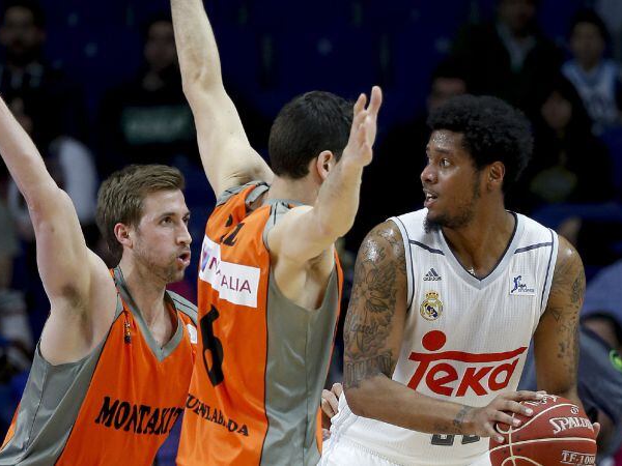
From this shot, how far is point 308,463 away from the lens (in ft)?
30.2

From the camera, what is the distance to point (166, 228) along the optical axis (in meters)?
9.62

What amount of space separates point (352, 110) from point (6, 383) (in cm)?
664

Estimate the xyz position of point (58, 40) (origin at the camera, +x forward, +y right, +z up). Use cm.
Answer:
(2065, -196, 150)

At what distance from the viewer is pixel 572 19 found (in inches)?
789

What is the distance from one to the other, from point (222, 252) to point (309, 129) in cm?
54

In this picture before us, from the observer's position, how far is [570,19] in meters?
21.3

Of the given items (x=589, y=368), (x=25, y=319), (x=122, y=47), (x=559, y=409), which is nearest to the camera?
(x=559, y=409)

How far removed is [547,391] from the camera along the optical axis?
385 inches

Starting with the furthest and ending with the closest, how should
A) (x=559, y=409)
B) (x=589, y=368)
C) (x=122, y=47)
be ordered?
(x=122, y=47) → (x=589, y=368) → (x=559, y=409)

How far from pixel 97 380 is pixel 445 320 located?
128cm

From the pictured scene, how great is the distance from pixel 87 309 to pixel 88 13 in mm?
12610

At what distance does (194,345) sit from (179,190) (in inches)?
23.0

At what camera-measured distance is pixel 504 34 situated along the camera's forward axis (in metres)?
19.6

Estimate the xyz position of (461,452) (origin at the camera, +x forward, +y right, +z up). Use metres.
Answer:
(9.89, 0.56, -0.82)

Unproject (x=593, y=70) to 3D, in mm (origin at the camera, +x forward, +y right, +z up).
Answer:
(20020, 2129, 1223)

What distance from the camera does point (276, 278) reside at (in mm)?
8890

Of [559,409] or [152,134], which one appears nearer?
[559,409]

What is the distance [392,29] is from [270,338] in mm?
12303

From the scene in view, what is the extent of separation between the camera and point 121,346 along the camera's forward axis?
9.19 meters

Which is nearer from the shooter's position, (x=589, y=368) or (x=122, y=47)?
(x=589, y=368)

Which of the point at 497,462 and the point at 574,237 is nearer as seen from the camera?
the point at 497,462

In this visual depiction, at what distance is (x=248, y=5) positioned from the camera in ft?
70.4
